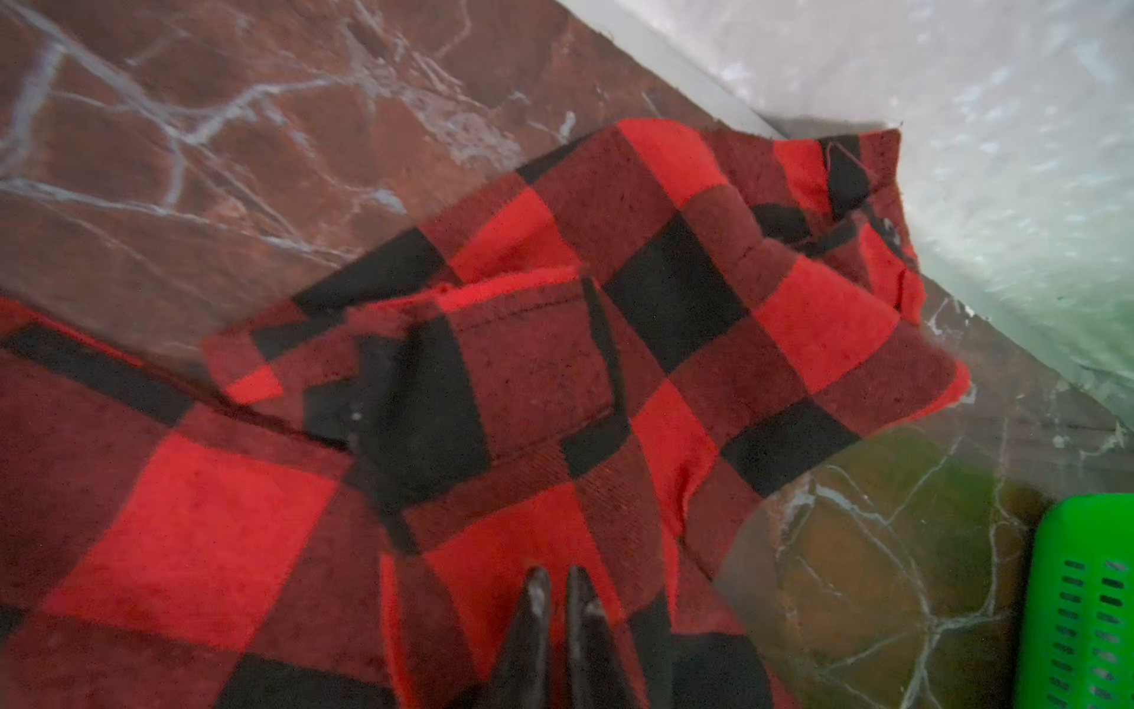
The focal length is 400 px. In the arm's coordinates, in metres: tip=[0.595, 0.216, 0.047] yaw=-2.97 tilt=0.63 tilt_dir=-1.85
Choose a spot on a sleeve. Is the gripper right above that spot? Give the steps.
Sleeve: pixel (768, 293)
Going straight down, the gripper lands at: (516, 539)
Gap right in the image ≈ 0.070 m
Gap up in the image ≈ 0.070 m
Image right, in the arm's axes = (cos(yaw), sin(yaw)) = (cos(-2.97), sin(-2.97)) = (-0.985, -0.171)
Image up, in the arm's axes = (-sin(yaw), cos(yaw)) = (0.171, -0.985)
Move = gap right * image right + gap up * image up = 0.070 * (-0.985, -0.171) + 0.070 * (0.171, -0.985) = (-0.057, -0.081) m
New position = tip + move = (0.595, 0.216) + (-0.057, -0.081) = (0.538, 0.135) m
Distance to move = sqrt((-0.057)^2 + (-0.081)^2) = 0.099 m
Lined up (within 0.02 m)? 0.099 >= 0.02, so no
